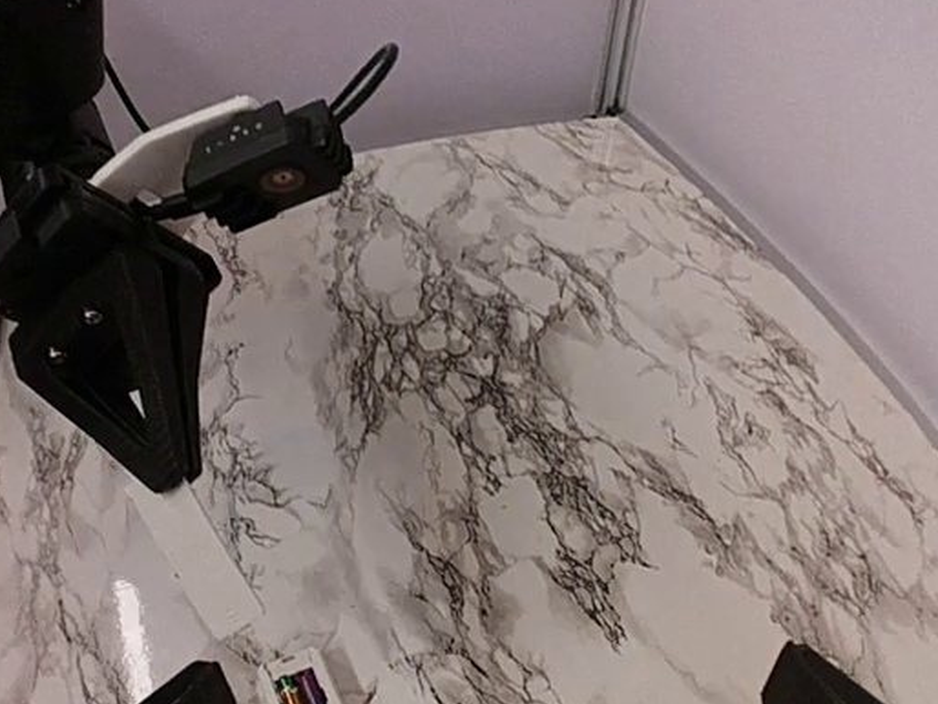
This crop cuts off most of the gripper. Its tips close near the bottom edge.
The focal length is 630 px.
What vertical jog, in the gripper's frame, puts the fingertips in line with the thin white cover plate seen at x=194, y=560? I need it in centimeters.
4.3 cm down.
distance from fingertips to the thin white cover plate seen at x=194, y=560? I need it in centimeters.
~12.9 cm.
